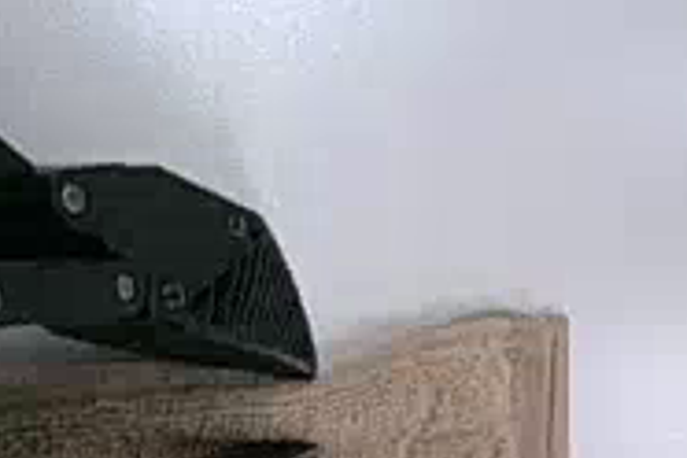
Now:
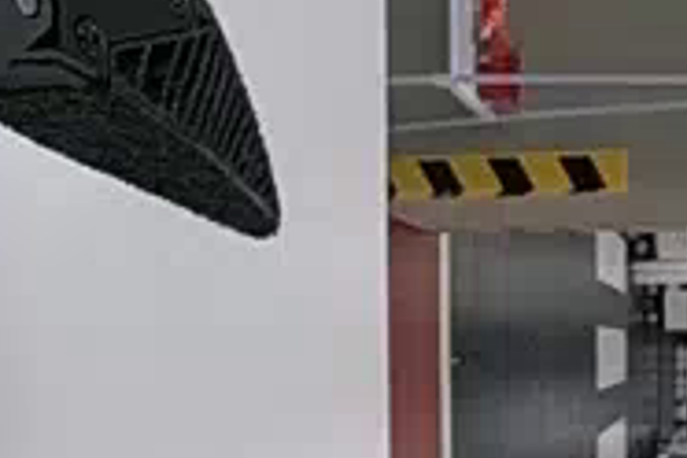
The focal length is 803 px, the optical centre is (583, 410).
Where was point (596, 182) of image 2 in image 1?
out of view
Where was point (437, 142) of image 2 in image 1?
out of view
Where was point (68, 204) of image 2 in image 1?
out of view
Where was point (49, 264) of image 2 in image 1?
out of view
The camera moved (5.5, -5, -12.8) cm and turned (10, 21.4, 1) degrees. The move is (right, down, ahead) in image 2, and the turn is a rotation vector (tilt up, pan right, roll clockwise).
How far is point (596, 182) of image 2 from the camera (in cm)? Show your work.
Same point in image 1: out of view, so can't triangulate
Depth ≈ 204.5 cm
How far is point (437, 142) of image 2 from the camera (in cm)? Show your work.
Same point in image 1: out of view, so can't triangulate
Depth ≈ 205.8 cm
